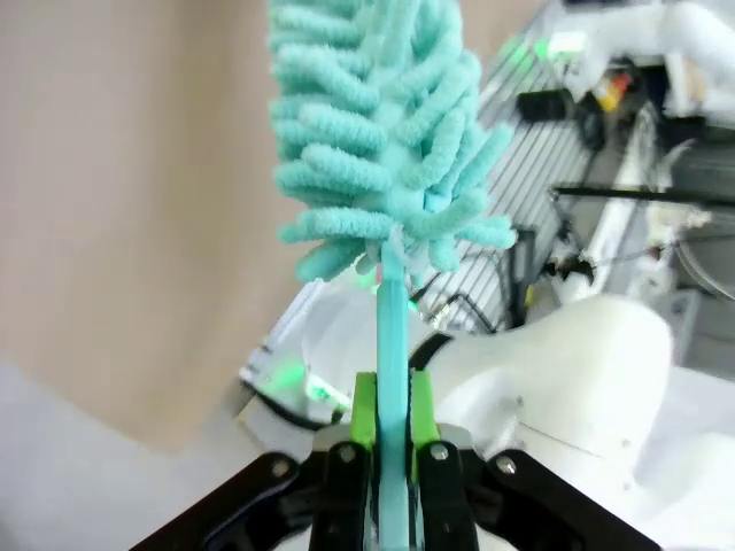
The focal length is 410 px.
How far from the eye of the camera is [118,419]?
27.9 centimetres

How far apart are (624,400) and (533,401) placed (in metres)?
0.08

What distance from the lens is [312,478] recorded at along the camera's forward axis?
0.319ft

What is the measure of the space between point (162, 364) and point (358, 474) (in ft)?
0.87

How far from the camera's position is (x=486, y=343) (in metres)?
0.40

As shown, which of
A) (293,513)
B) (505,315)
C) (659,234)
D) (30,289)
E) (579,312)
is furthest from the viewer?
(659,234)

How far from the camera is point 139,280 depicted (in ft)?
0.92

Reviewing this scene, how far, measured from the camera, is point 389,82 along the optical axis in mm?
113

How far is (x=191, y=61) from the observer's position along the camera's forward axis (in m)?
0.27

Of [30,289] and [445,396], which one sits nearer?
[30,289]

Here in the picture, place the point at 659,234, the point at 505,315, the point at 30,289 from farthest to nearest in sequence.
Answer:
the point at 659,234, the point at 505,315, the point at 30,289

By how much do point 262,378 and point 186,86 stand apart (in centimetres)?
33.7

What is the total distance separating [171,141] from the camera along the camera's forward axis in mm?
278

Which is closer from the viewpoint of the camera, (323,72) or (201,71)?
(323,72)

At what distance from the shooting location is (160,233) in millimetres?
285

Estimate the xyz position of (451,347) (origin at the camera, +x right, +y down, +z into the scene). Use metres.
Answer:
(0.079, 0.052, 0.424)

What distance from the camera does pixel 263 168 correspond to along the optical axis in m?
0.33

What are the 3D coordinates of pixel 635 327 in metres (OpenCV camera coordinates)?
(0.221, 0.026, 0.306)

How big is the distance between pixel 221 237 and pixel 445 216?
249 millimetres

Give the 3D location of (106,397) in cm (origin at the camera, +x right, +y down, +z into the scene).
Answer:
(-21.1, 7.9, 27.1)

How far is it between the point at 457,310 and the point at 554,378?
39.8 cm

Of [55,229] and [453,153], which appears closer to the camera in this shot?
[453,153]

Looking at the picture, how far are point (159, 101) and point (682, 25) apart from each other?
0.86m
